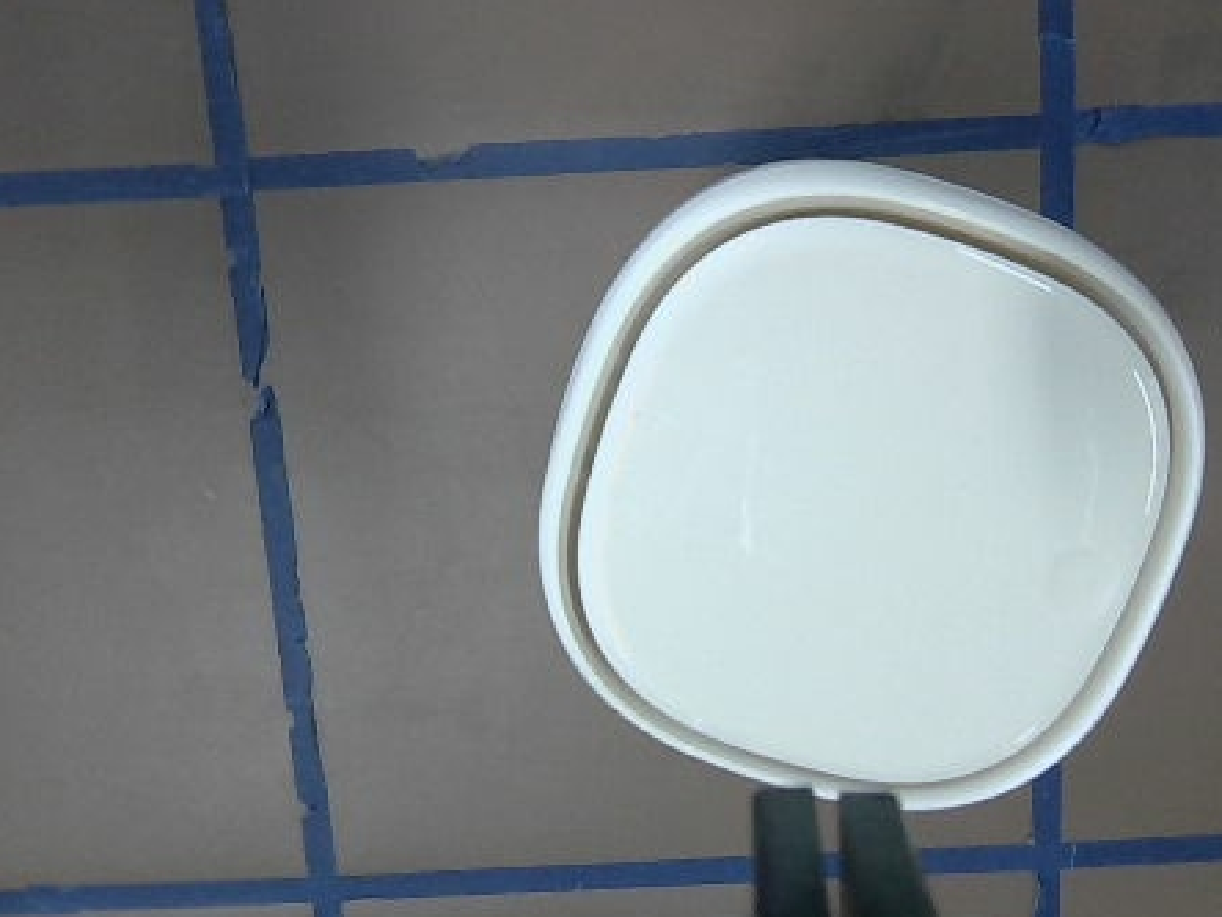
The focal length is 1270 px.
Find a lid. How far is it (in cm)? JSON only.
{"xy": [873, 475], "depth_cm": 25.5}
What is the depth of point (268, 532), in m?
0.403
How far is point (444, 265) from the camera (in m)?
0.383
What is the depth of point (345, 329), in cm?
38.7
